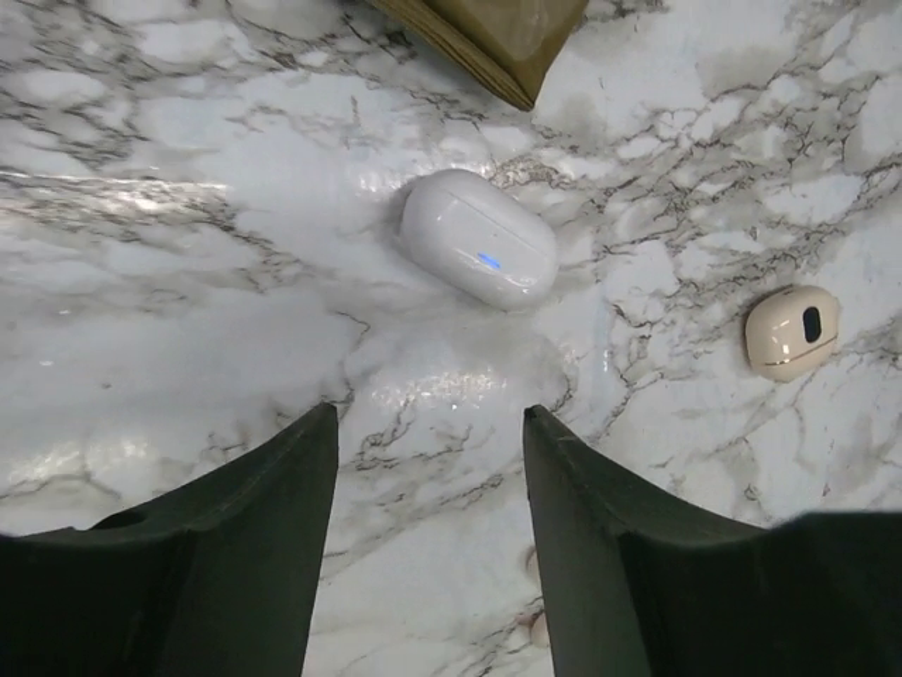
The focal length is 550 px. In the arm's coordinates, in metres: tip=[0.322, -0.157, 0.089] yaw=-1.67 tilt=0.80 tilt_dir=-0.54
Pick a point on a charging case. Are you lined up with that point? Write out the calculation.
Charging case: pixel (468, 233)
Spot straight below the gripper: (361, 362)
Error right in the image ≈ 0.035 m
Error up in the image ≈ 0.050 m
Image right, in the arm's axes = (cos(yaw), sin(yaw)) = (cos(-1.67), sin(-1.67)) = (-0.099, -0.995)
Image up, in the arm's axes = (-sin(yaw), cos(yaw)) = (0.995, -0.099)
Move = error right · image right + error up · image up = 0.035 · (-0.099, -0.995) + 0.050 · (0.995, -0.099) = (0.046, -0.040) m
New position = tip + move = (0.322, -0.157) + (0.046, -0.040) = (0.368, -0.197) m
Distance to move = √(0.046² + (-0.040)²) = 0.061 m
Lined up (within 0.02 m)? 0.061 ≥ 0.02, so no
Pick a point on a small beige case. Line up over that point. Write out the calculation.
Small beige case: pixel (794, 325)
Spot straight below the gripper: (361, 362)
Error right in the image ≈ 0.216 m
Error up in the image ≈ 0.005 m
Image right, in the arm's axes = (cos(yaw), sin(yaw)) = (cos(-1.67), sin(-1.67)) = (-0.099, -0.995)
Image up, in the arm's axes = (-sin(yaw), cos(yaw)) = (0.995, -0.099)
Move = error right · image right + error up · image up = 0.216 · (-0.099, -0.995) + 0.005 · (0.995, -0.099) = (-0.016, -0.215) m
New position = tip + move = (0.322, -0.157) + (-0.016, -0.215) = (0.306, -0.372) m
Distance to move = √((-0.016)² + (-0.215)²) = 0.216 m
Lined up to begin with (within 0.02 m)? 0.216 ≥ 0.02, so no
